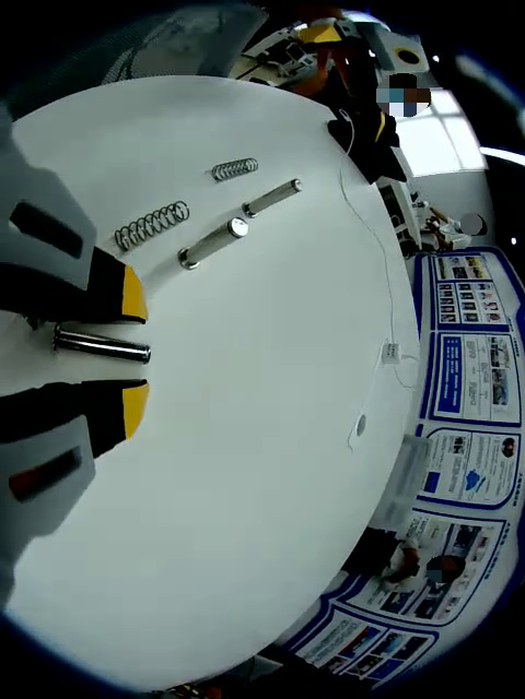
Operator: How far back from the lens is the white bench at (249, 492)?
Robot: 19.3 cm from the camera.
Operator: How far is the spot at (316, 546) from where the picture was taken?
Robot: It's roughly 32.0 cm from the lens.
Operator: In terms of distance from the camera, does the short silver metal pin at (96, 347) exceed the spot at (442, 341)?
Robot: No
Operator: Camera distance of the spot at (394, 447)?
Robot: Looks like 66.3 cm.
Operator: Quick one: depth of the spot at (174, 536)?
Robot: Approximately 13.8 cm.
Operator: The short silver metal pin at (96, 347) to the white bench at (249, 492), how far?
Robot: roughly 18.2 cm
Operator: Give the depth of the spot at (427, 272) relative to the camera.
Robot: 297.2 cm, roughly.
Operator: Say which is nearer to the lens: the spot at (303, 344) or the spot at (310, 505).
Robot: The nearer one is the spot at (303, 344).
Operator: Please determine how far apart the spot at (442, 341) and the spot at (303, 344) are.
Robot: 284.1 cm or so.
